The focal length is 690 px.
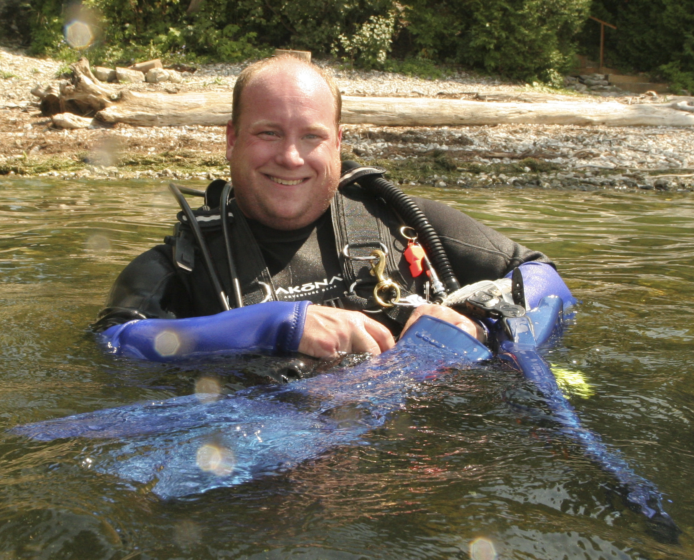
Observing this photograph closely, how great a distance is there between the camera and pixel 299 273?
2.73m

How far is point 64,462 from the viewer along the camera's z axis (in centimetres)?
167

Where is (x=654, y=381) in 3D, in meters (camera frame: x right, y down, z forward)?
(1.04, 0.34, 2.32)

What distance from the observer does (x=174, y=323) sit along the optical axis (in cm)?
236

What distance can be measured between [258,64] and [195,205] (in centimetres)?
471

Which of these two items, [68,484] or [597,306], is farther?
[597,306]

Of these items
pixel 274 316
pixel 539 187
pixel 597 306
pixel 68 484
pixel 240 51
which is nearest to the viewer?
pixel 68 484

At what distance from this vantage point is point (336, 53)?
16.8 metres

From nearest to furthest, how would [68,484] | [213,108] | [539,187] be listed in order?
[68,484] → [539,187] → [213,108]

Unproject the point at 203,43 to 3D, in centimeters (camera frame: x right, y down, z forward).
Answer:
(-354, -583, 1698)

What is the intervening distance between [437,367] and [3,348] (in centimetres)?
179

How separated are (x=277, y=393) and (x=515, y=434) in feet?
2.32

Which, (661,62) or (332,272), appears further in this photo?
(661,62)

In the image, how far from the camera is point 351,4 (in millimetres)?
16609

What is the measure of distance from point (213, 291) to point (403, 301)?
75 cm

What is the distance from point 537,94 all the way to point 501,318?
11.9 metres

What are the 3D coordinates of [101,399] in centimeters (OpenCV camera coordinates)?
(-78, 38, 218)

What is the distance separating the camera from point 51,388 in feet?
7.51

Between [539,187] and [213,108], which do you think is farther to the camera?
[213,108]

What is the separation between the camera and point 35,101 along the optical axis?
11.8m

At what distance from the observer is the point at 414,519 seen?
4.71 feet

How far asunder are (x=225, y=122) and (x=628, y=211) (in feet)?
21.0

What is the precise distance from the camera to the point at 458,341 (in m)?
2.30
